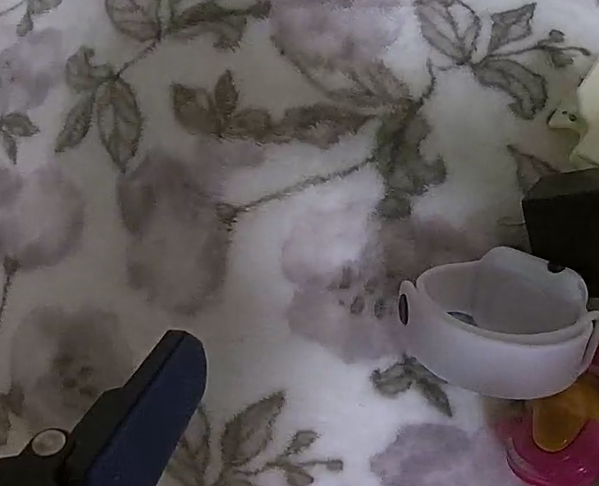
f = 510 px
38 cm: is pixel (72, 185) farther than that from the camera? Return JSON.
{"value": false}

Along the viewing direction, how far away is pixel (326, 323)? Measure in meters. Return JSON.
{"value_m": 0.178}

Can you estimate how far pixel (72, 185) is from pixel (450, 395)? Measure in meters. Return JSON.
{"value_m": 0.171}

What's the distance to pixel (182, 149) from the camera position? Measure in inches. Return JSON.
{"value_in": 7.7}

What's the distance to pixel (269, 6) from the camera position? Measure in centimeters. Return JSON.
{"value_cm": 20.3}

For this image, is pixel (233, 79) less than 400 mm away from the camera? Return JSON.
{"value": true}

